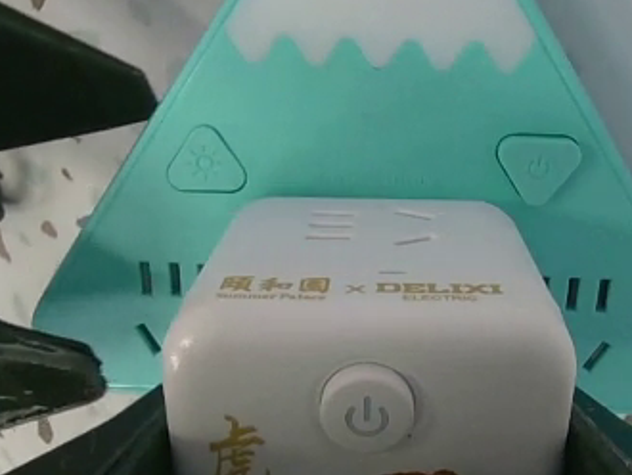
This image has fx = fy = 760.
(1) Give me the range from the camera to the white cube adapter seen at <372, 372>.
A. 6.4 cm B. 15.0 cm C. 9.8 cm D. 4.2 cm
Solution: C
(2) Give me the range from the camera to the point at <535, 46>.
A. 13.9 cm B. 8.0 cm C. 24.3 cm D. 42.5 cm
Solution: A
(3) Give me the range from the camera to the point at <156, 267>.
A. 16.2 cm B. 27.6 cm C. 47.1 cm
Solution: A
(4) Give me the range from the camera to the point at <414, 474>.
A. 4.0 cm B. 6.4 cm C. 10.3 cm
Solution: C
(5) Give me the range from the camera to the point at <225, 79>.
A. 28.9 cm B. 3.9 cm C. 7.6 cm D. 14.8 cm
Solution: D
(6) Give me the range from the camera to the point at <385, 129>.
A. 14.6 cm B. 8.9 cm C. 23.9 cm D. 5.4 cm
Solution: A
